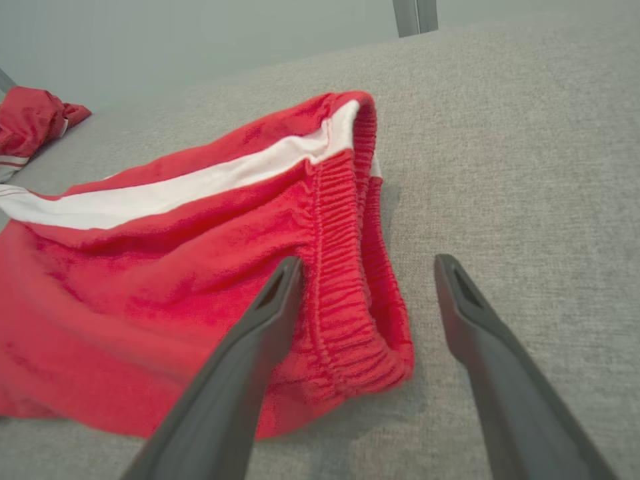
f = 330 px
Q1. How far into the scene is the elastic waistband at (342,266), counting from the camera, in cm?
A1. I'd say 10.2cm.

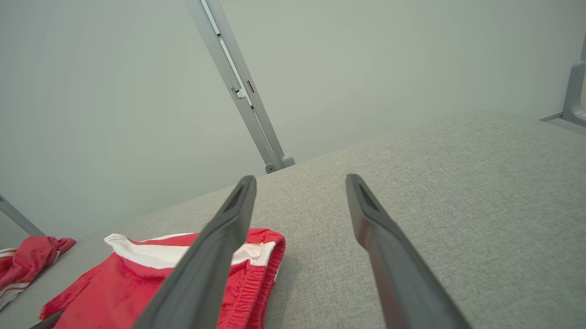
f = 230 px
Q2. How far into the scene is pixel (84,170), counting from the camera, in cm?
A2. I'd say 73.9cm.

